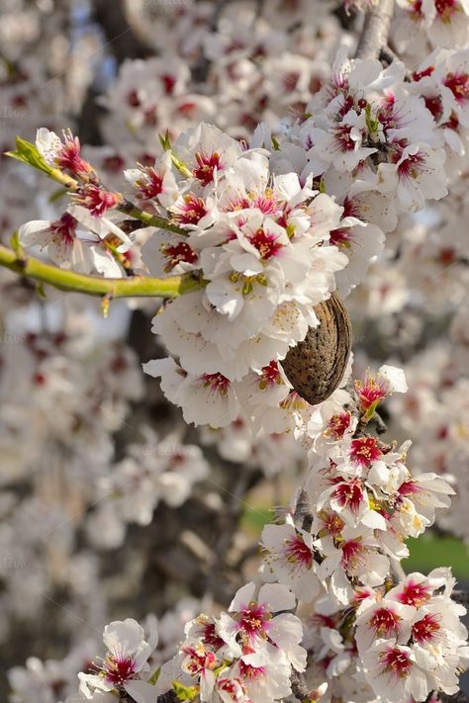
1. Do you know how wide the green leaf located at (30, 156) is, in millimeters? Roughly is fine. Reply in plain English.
The width across the green leaf located at (30, 156) works out to 6 millimetres.
2. I'd like the real length of the brown almond shell, please. Report lengths in millimeters. Roughly is fine. Reply in plain English.
The estimate for the length of the brown almond shell is 34 millimetres.
3. The green leaf located at (30, 156) — depth, in millimeters? Roughly is fine. Reply in plain English.
From the viewpoint of this photo, the green leaf located at (30, 156) is 390 millimetres away.
